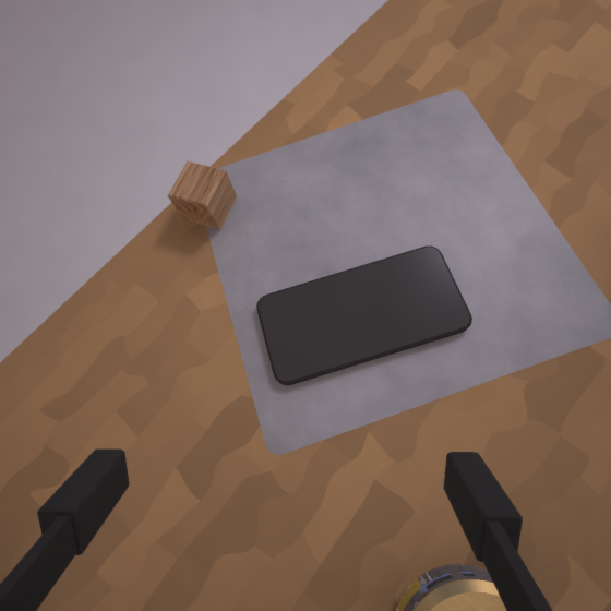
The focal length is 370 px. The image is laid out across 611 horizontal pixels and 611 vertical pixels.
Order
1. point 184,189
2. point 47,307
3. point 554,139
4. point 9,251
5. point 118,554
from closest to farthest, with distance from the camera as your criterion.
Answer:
point 118,554, point 184,189, point 554,139, point 47,307, point 9,251

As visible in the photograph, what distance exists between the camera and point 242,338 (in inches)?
11.03

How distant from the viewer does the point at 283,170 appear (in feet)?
1.09

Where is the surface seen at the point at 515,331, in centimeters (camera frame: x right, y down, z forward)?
(14.8, 1.8, 26.3)

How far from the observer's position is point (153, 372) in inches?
10.94

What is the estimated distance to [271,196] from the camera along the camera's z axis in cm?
32.3

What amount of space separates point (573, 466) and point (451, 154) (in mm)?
250

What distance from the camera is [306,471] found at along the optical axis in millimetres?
244

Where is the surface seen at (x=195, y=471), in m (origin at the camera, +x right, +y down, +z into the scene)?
(-0.074, 0.112, 0.251)

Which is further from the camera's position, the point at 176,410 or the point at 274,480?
the point at 176,410

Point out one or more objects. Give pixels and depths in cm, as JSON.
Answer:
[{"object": "block", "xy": [203, 194], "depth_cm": 28.7}, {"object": "phone", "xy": [361, 314], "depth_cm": 26.9}]

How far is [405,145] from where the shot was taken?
32.8 centimetres

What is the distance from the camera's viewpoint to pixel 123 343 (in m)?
0.29

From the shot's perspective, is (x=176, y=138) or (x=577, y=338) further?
(x=176, y=138)

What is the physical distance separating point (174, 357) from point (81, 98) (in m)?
1.46

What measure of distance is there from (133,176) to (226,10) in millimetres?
784

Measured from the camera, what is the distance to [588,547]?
216mm

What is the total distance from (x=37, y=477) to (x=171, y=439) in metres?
0.10
